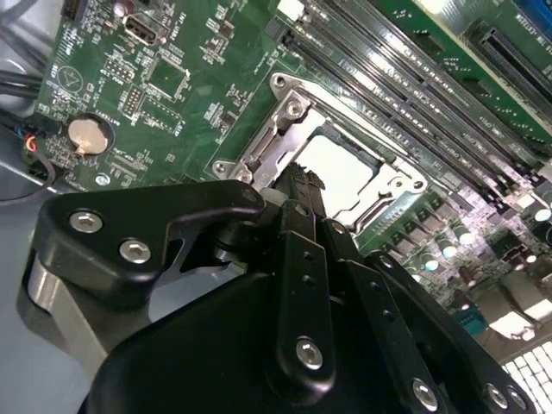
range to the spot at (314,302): 7.6 cm
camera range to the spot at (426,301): 10.4 cm
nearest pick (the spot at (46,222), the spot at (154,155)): the spot at (46,222)
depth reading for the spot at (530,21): 14.5 cm
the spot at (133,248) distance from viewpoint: 7.0 cm
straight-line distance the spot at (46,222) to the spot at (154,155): 12.6 cm
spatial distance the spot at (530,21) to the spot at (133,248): 18.0 cm
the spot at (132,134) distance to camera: 18.0 cm
